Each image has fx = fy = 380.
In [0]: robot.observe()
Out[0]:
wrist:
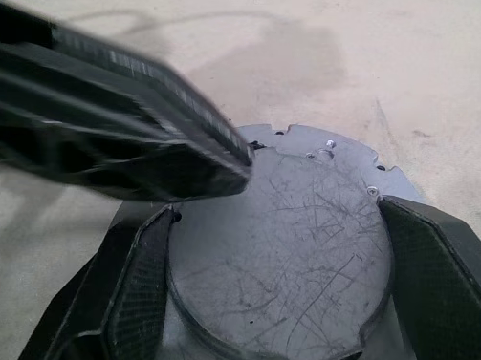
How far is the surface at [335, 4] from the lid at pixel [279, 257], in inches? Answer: about 7.3 inches
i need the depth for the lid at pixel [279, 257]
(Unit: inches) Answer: about 3.6 inches
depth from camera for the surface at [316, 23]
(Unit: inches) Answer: about 8.3 inches
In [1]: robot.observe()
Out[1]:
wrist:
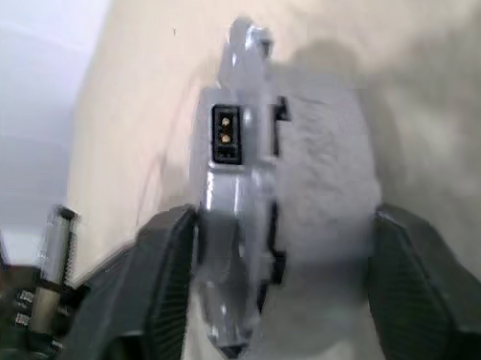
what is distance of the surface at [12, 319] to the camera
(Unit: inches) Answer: about 6.2 inches
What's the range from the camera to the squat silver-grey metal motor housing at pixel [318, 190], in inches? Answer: about 3.4 inches
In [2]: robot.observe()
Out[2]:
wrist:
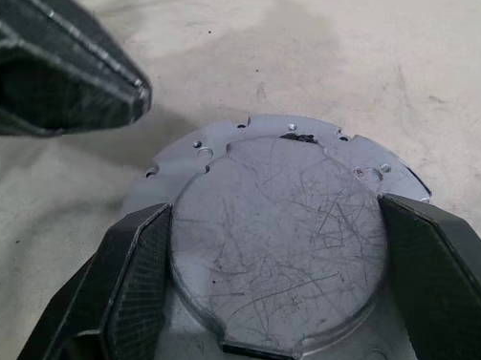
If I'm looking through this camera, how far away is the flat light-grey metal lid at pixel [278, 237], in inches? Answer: about 3.7 inches
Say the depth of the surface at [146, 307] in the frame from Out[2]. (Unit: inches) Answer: about 3.0 inches
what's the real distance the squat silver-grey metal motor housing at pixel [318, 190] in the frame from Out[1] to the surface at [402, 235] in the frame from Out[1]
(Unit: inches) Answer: about 0.8 inches
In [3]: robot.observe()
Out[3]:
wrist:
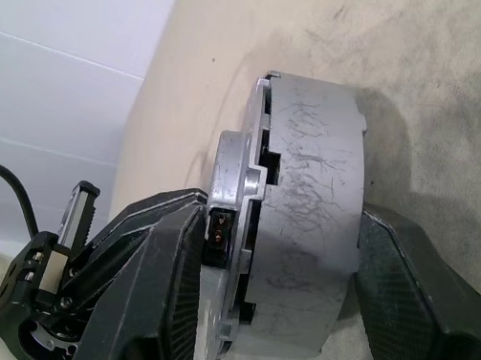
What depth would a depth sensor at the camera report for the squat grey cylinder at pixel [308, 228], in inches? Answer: about 3.5 inches
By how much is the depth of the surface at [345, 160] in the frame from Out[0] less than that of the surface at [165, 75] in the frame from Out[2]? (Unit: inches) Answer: 2.2 inches
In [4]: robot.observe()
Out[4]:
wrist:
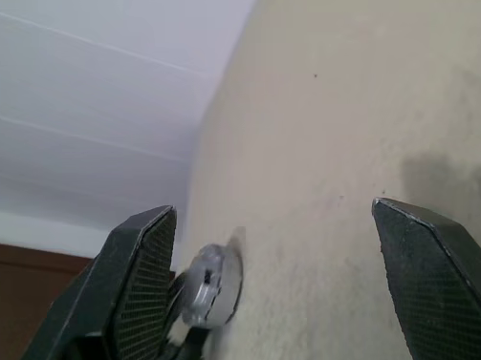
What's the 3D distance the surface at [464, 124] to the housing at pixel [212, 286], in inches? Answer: about 11.0 inches
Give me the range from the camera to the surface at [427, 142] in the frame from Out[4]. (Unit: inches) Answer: about 6.5 inches
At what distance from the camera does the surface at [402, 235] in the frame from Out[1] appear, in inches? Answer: about 3.1 inches
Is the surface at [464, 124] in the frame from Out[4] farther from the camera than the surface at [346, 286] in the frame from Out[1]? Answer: yep
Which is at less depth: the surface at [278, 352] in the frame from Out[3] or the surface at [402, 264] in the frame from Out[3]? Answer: the surface at [402, 264] in the frame from Out[3]
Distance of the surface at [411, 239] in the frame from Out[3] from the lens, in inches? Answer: about 3.1 inches
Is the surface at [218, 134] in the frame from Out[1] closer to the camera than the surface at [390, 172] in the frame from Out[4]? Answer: yep
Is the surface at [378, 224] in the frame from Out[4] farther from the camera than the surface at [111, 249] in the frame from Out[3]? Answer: nope
